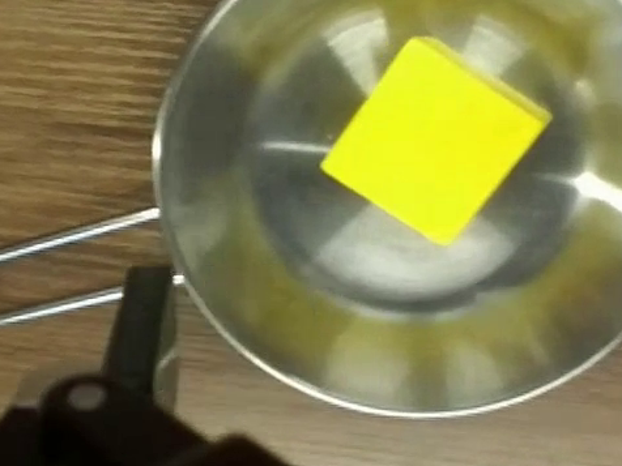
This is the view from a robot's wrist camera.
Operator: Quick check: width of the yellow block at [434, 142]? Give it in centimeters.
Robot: around 4.1 centimeters
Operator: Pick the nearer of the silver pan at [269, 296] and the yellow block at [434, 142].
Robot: the yellow block
